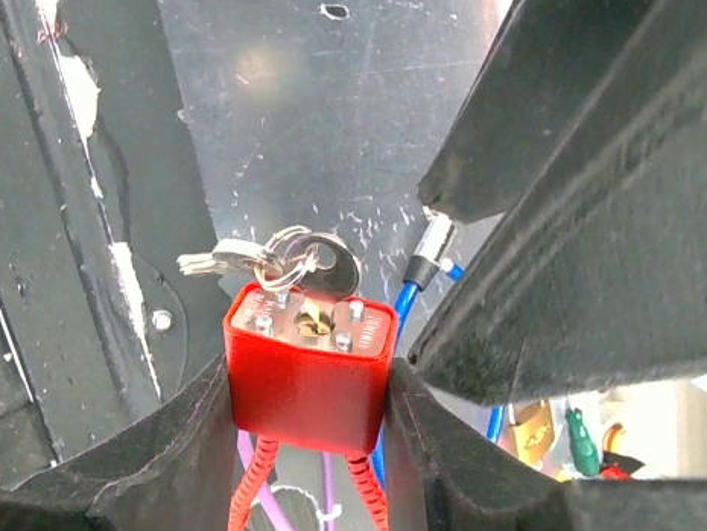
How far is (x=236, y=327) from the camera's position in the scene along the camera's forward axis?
4.48 inches

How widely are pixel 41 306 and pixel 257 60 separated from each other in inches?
7.80

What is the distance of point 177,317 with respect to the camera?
346 millimetres

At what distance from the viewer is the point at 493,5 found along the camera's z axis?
553 millimetres

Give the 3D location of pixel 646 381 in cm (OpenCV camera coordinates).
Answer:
(3.6, 1.4, 7.2)

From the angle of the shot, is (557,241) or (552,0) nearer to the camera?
(557,241)

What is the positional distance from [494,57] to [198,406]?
0.276ft

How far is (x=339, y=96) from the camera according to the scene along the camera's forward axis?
42.9cm

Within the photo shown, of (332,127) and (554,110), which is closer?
(554,110)

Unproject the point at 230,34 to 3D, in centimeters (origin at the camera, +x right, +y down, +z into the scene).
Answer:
(-7.5, -14.0, 36.7)

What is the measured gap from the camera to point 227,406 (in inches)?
4.70

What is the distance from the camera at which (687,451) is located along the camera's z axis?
2016 mm

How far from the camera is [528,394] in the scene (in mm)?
75

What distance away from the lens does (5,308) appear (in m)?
0.29

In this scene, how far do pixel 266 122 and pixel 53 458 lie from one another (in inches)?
9.25

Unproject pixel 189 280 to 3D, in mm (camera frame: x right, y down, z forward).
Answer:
(-98, 9, 351)

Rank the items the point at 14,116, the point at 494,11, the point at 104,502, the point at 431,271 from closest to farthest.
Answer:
the point at 104,502 < the point at 14,116 < the point at 431,271 < the point at 494,11

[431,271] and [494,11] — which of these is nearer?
[431,271]

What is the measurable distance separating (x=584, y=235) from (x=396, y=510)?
0.233ft

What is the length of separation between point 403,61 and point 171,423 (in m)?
0.42

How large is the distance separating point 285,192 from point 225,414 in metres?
0.29

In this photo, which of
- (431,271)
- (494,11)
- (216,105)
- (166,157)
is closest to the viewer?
(166,157)

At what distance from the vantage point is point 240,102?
373 mm
